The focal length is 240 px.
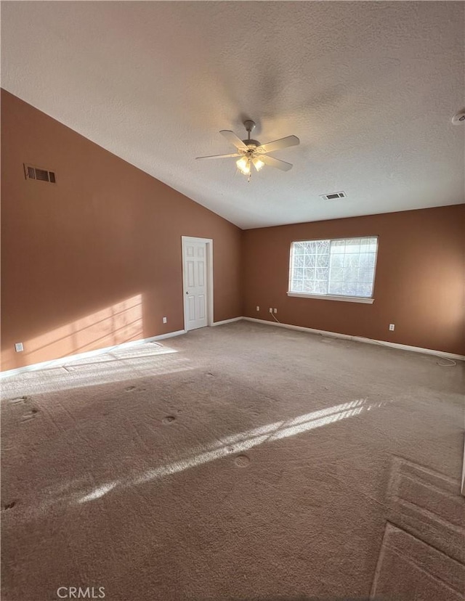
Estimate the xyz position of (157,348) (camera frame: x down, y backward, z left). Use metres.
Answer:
(0.91, -4.51, 1.41)

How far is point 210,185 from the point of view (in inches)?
174

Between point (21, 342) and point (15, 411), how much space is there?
1.22 m

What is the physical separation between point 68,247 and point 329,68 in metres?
3.90

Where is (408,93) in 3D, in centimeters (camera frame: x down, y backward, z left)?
(-178, -206, -152)

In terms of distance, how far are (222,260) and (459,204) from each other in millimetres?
4525

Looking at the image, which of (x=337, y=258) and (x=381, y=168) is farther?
(x=337, y=258)

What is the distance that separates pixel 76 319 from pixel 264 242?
14.7ft

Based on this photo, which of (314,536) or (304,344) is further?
(304,344)

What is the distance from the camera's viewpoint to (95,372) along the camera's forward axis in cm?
346

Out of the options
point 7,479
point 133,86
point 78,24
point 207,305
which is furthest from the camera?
point 207,305

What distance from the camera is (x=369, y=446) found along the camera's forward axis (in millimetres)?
2061

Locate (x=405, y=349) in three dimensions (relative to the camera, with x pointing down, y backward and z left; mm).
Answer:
(900, -4402, -3168)

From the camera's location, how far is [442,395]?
114 inches

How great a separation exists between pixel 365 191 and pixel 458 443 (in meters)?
3.40

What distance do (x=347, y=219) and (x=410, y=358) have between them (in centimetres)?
282

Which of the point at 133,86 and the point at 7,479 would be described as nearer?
the point at 7,479

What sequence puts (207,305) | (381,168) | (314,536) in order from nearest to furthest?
(314,536) → (381,168) → (207,305)

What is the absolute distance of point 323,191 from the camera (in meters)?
3.95

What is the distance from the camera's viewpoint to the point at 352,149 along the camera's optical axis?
9.47 ft

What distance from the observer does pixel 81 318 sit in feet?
12.9

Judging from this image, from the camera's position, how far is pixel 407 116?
229 cm

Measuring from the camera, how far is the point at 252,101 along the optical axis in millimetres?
2402
